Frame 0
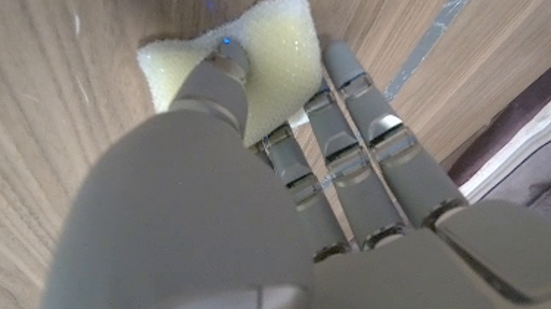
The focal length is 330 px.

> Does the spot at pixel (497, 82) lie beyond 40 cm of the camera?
no
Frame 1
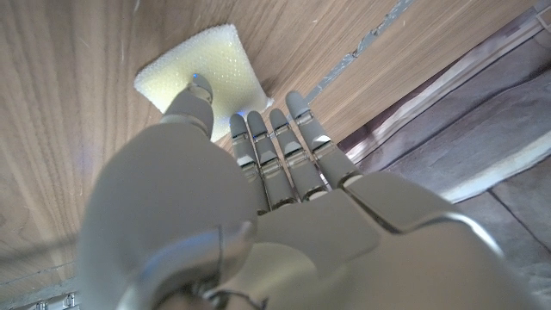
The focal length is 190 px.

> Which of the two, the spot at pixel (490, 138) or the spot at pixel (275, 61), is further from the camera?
the spot at pixel (490, 138)
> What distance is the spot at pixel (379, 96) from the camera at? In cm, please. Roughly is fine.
roughly 35 cm
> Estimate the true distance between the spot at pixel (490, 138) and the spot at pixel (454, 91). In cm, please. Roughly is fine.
roughly 10 cm
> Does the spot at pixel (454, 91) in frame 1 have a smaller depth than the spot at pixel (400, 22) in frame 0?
no
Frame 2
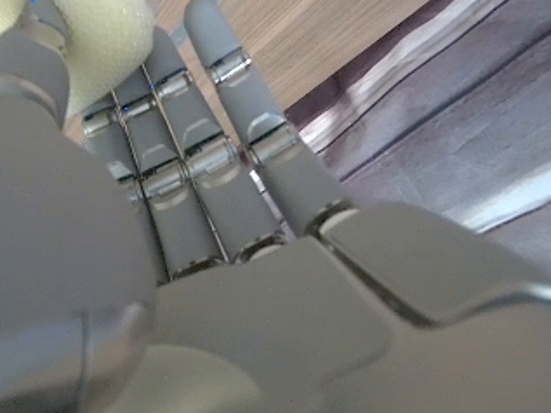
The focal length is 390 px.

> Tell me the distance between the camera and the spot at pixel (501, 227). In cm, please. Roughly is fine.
roughly 47 cm
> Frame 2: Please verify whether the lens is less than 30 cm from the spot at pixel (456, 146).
no
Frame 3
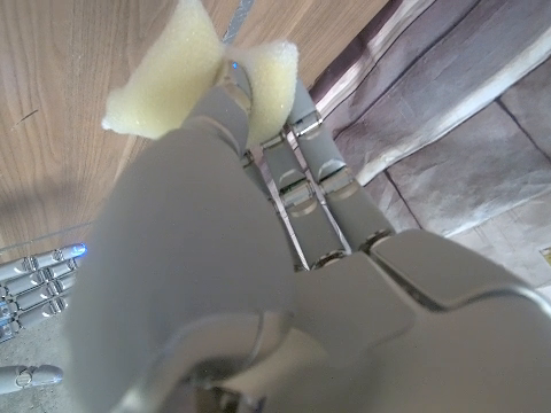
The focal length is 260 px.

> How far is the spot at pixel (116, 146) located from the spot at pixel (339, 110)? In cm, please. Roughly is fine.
roughly 42 cm
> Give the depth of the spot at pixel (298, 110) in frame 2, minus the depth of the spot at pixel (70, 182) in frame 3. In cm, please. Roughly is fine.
13 cm
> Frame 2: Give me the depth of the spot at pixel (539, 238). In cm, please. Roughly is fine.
roughly 46 cm
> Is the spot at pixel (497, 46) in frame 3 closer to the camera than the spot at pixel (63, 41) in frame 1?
no
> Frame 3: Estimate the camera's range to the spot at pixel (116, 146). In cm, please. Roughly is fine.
roughly 38 cm
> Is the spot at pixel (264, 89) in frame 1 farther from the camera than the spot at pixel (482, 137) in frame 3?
no
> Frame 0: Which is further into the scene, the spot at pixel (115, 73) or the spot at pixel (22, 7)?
the spot at pixel (115, 73)
